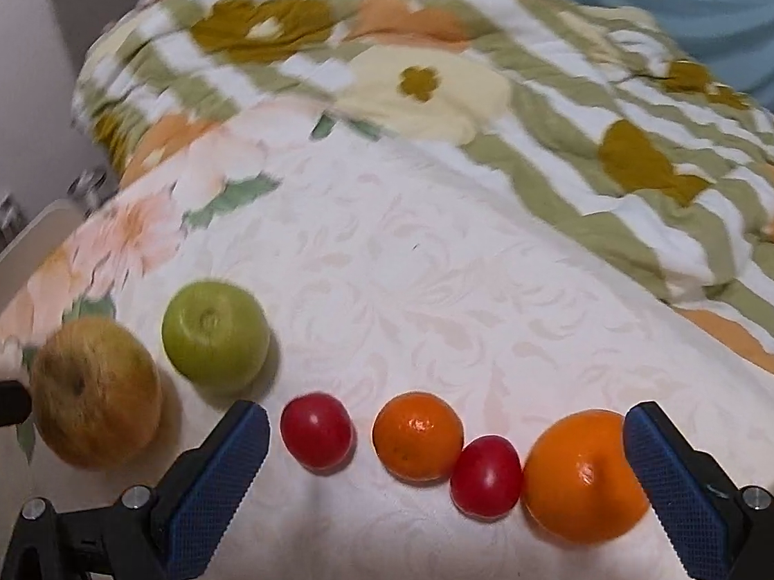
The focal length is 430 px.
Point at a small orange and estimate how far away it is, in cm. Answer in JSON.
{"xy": [417, 430], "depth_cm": 15.6}
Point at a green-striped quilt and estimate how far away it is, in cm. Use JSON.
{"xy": [571, 109], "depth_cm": 60.4}
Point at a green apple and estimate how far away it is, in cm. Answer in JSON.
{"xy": [213, 324], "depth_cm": 16.2}
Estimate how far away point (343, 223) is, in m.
0.252
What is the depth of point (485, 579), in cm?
15.0
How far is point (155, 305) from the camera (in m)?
0.212
